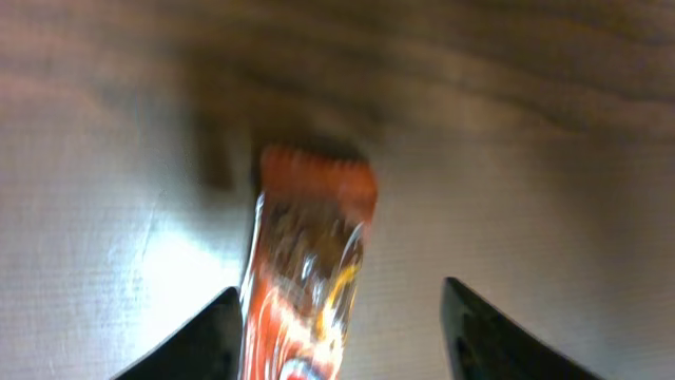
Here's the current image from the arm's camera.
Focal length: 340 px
The camera's distance to the candy bar near 307,277 comes out to 13.4 centimetres.
From the camera's viewpoint, the farther of the spot at 420,360 and the spot at 76,186 is the spot at 420,360.
For the spot at 178,93 versus the spot at 640,234, the deeper object is the spot at 640,234.
Of the two, the spot at 103,150 and the spot at 456,253, the farther is the spot at 456,253.
The camera sees the spot at 648,205 at a depth of 19.4 centimetres.
The estimated distance from the spot at 640,234 to the candy bar near 307,277 is 20.0 centimetres.
